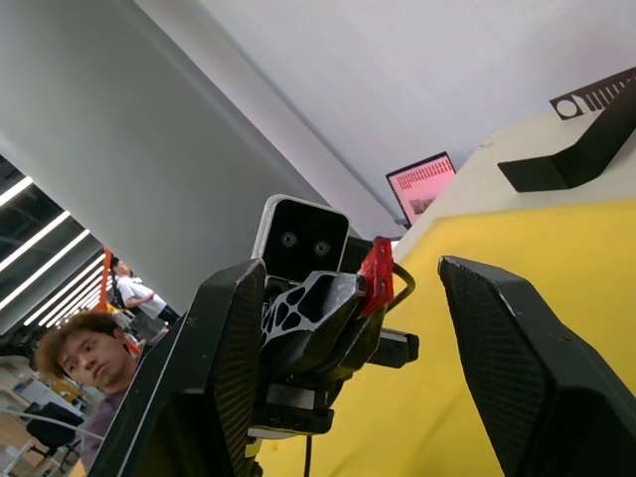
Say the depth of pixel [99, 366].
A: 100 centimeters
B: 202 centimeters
A
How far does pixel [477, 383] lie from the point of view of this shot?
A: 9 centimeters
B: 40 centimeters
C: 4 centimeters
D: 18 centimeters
A
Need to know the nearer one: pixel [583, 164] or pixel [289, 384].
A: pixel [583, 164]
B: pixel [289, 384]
B
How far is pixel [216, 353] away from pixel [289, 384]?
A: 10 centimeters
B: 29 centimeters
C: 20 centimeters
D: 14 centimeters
A
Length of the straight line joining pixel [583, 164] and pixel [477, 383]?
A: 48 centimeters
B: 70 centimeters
A
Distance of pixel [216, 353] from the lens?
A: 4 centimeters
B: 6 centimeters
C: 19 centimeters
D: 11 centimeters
B
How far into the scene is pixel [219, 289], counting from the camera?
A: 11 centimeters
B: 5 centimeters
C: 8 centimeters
C
